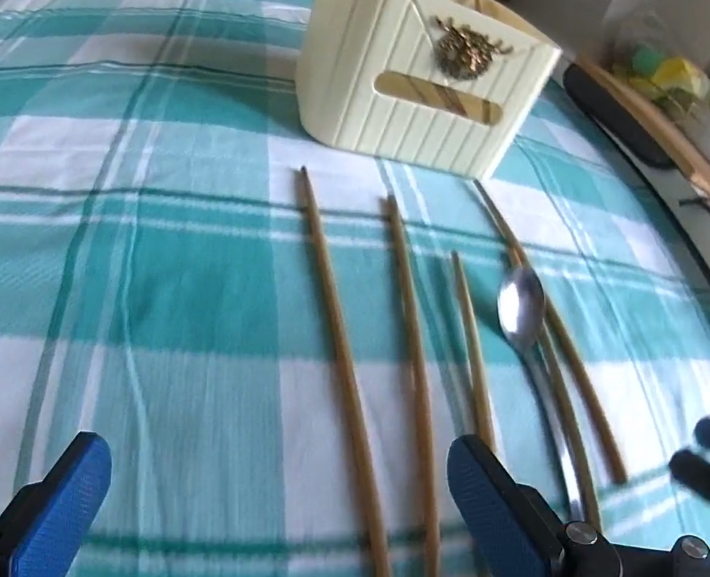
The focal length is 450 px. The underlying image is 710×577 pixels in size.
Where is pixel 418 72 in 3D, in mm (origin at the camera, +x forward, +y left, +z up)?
(263, -45, 137)

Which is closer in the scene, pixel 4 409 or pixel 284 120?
pixel 4 409

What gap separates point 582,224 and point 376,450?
0.305 metres

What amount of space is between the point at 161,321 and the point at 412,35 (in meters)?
0.215

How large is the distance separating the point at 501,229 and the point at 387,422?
18.3 cm

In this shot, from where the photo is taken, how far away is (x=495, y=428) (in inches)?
7.90

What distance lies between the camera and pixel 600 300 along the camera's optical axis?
30.5cm

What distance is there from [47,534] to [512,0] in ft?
4.601

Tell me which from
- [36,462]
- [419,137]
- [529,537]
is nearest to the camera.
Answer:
[529,537]

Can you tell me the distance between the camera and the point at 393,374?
20.1cm

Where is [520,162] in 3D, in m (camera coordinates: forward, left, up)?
(0.401, -0.160, 0.119)

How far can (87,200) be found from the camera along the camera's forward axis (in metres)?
0.204

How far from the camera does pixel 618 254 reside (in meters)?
0.364

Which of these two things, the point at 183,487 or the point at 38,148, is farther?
the point at 38,148

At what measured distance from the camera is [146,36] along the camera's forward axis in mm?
355

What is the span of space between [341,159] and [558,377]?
0.635 feet

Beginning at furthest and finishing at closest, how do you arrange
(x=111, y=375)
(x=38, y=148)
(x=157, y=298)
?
(x=38, y=148) > (x=157, y=298) > (x=111, y=375)

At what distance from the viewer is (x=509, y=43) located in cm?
25.1

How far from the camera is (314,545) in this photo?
142mm

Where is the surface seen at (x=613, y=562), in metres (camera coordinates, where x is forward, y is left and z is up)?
(0.062, -0.051, -0.048)

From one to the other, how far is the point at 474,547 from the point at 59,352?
187 millimetres

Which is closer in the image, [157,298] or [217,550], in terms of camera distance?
[217,550]

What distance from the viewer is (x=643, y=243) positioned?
408 mm
